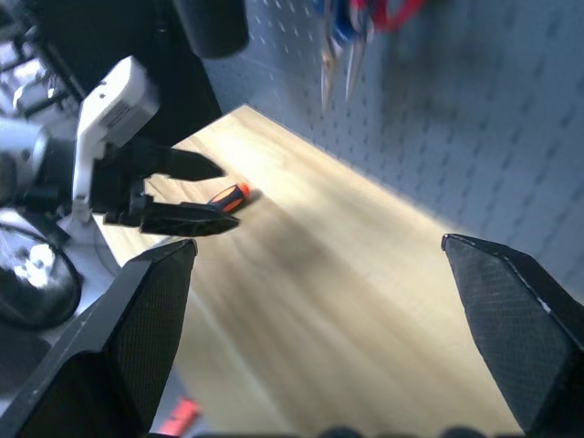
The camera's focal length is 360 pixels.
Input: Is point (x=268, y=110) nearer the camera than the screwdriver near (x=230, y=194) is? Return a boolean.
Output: false
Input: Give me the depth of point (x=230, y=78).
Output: roughly 61.0 cm
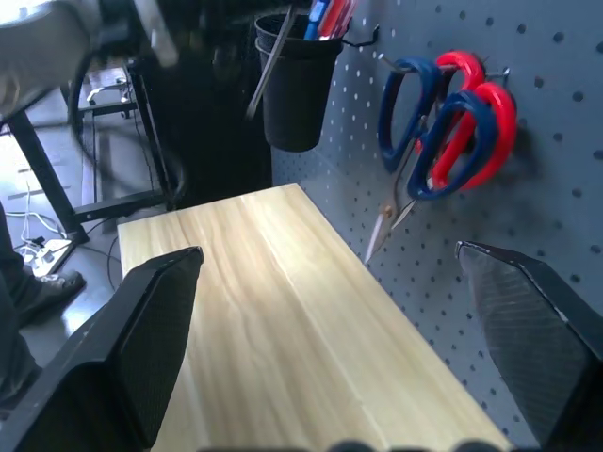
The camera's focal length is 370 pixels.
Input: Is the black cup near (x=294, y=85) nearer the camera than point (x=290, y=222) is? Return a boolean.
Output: true
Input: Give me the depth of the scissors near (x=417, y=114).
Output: roughly 25.7 cm
